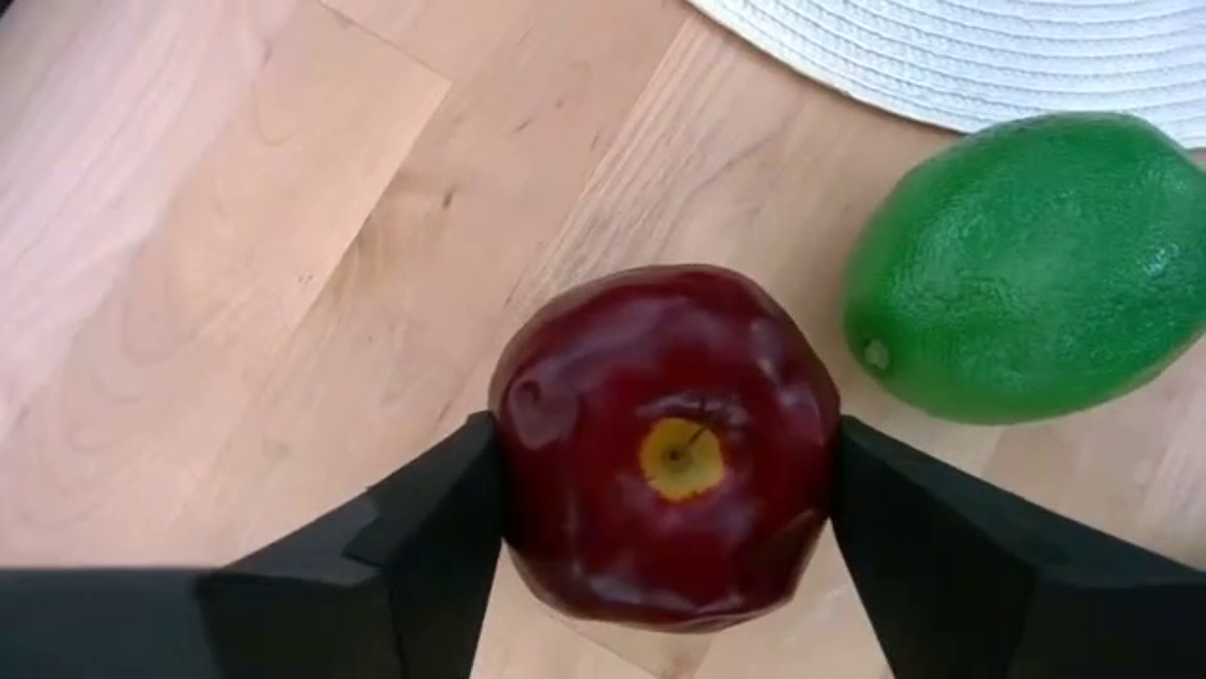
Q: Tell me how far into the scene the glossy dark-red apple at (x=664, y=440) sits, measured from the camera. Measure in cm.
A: 9.0 centimeters
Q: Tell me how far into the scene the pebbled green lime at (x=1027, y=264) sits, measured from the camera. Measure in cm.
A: 11.7 centimeters
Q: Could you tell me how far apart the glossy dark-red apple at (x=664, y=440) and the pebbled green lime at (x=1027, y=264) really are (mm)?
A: 83 millimeters
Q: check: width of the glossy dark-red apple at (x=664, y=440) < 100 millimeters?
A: yes
